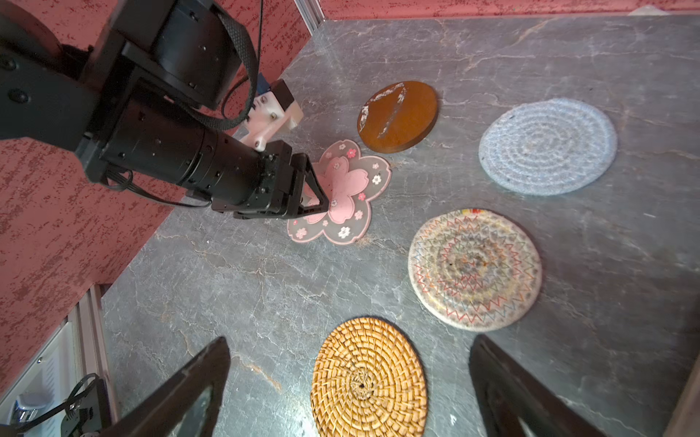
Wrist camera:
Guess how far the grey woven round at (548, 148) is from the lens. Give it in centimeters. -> 23.6 cm.
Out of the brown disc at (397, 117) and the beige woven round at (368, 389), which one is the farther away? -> The brown disc.
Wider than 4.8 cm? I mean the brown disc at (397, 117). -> Yes.
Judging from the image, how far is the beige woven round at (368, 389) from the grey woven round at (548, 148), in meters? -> 0.269 m.
